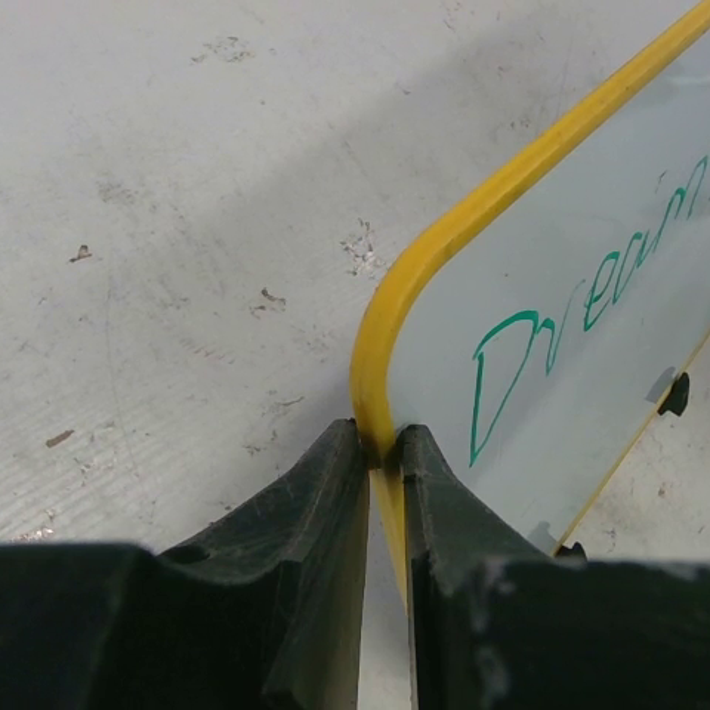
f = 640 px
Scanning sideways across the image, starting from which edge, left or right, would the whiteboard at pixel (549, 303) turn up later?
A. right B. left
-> B. left
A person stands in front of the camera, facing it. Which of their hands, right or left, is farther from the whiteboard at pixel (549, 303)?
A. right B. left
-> A. right
